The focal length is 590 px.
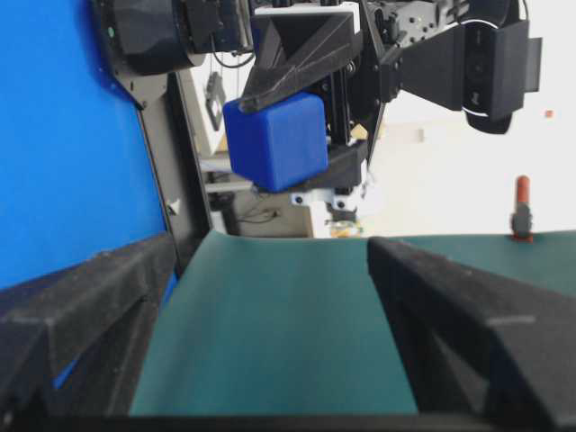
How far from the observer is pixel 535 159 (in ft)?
12.178

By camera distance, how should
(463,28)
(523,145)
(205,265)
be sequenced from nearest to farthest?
(463,28) < (205,265) < (523,145)

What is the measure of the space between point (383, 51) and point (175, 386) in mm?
478

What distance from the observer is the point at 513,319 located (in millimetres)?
90

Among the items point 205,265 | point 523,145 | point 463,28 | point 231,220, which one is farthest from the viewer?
point 523,145

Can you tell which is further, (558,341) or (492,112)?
(492,112)

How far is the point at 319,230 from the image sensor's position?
315.1cm

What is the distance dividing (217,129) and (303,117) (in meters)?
0.940

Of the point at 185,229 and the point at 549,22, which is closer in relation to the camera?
the point at 185,229

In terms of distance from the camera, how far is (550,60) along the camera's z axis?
3.575 m

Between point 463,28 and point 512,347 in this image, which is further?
point 463,28

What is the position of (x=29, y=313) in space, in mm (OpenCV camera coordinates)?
(-40, 14, 92)

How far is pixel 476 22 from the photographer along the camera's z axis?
1.127 ft

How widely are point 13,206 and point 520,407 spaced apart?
0.515m

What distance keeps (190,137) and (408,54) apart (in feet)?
1.958

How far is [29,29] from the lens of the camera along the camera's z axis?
21.33 inches

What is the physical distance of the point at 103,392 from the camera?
118 millimetres

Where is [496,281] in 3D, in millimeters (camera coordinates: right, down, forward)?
(39, 11, 109)

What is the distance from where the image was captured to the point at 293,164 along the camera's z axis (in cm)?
29.1

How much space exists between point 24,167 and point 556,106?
3.700 m

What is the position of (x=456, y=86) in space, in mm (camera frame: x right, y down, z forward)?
(108, -86, 369)

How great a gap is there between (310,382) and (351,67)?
17.02 inches

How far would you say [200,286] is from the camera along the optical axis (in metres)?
0.865
